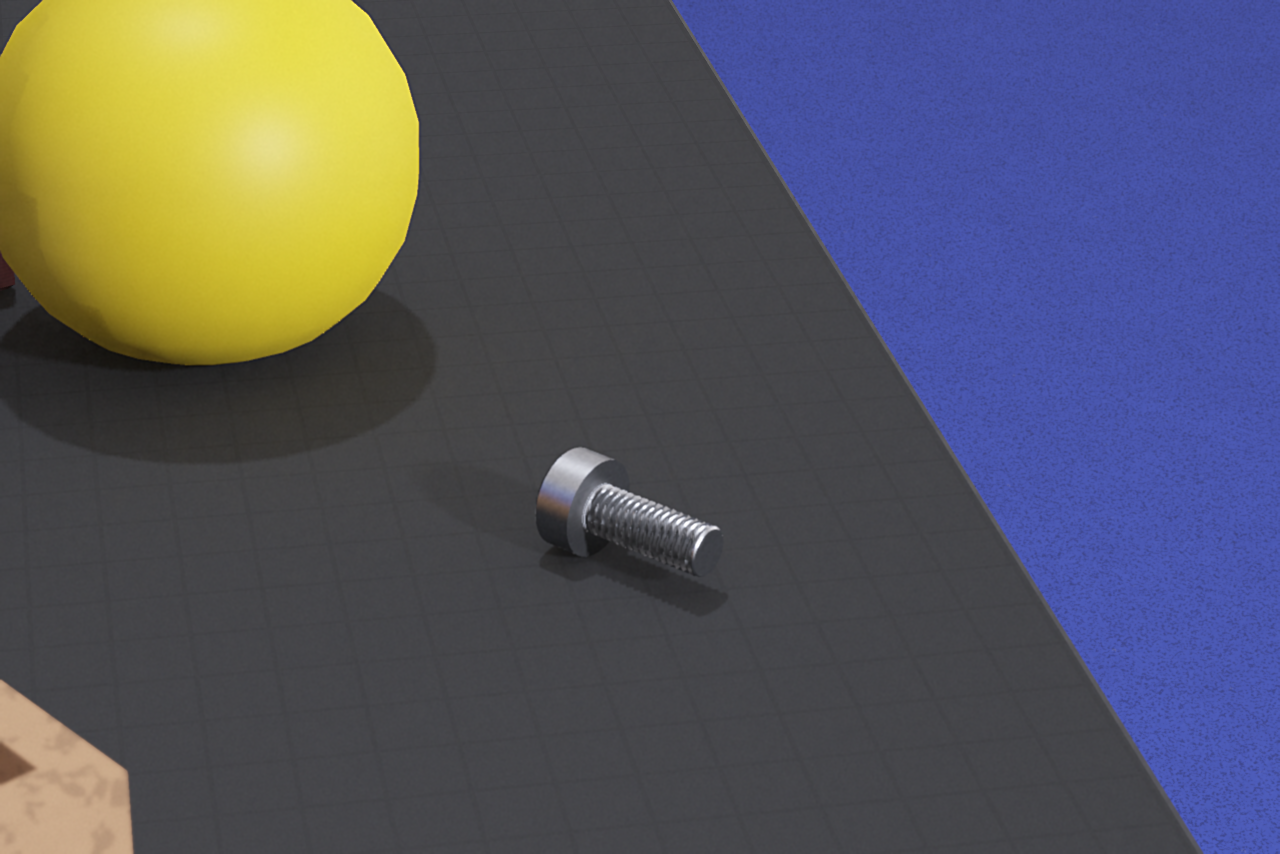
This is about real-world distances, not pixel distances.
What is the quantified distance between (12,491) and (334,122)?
76 millimetres

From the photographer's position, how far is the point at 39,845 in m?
0.255

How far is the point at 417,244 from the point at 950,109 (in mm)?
2542

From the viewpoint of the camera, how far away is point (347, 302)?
480 millimetres

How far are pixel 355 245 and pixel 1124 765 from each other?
0.498ft

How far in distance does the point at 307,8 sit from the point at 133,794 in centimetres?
14.2

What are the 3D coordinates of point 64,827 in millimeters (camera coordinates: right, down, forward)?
(-50, 35, 257)

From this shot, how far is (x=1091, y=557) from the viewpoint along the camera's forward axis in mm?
2242

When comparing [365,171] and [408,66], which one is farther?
[408,66]

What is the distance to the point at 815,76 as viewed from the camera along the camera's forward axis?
311.0 centimetres

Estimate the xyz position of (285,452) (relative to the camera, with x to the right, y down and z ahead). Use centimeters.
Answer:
(-5.6, 0.4, 46.8)

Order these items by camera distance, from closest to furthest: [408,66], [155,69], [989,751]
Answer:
[989,751] < [155,69] < [408,66]

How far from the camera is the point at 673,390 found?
49.0 cm

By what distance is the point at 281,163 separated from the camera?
45.7 centimetres

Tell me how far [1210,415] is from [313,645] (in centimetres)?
210.1

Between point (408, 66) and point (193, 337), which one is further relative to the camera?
point (408, 66)

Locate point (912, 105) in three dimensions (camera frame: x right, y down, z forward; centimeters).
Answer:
(28.0, -33.0, 304.5)

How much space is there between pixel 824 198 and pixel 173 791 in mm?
2468

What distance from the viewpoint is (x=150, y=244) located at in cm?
45.6

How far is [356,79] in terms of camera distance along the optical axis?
18.41 inches

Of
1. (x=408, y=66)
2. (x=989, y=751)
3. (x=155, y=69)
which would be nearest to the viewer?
(x=989, y=751)

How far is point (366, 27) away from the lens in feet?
1.572
